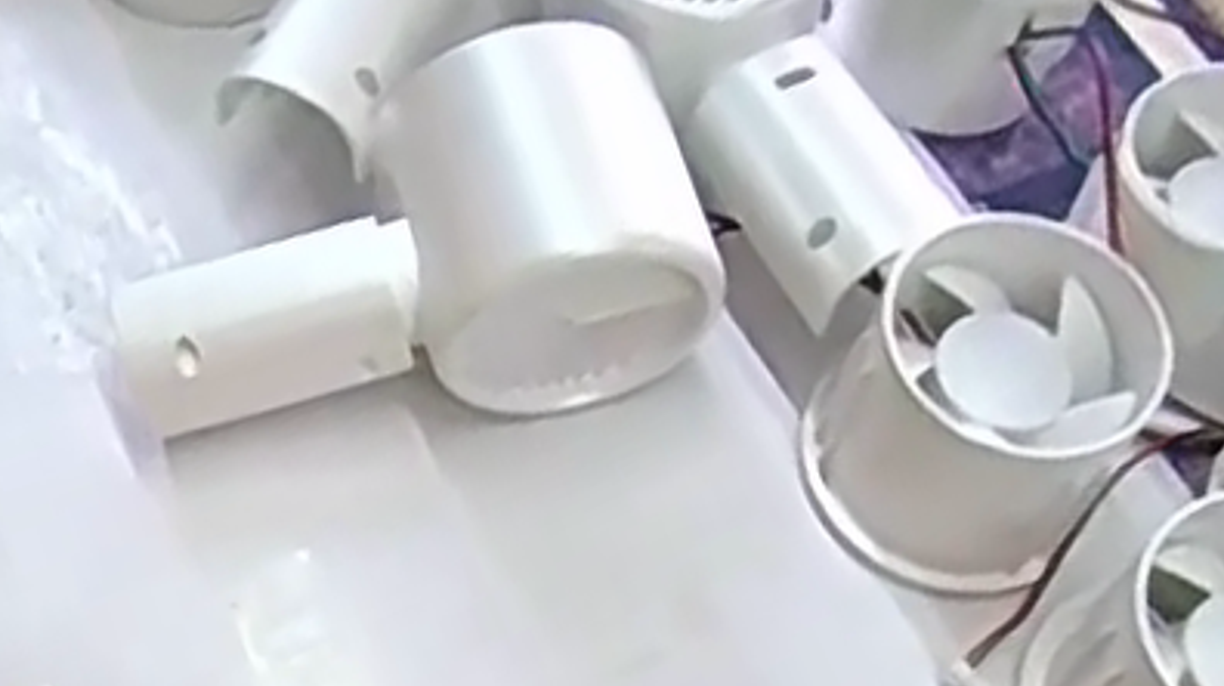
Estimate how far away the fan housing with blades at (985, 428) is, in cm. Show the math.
Endpoints: (1097, 240), (861, 563)
Actual size ~ 7.5 cm
Size in the image = sqrt((1097 - 861)**2 + (563 - 240)**2) = 400 px
Focal length ~ 1780 px
Distance from the camera = focal length * actual size / size in the image = 1780 * 7.5 / 400 = 33.4 cm
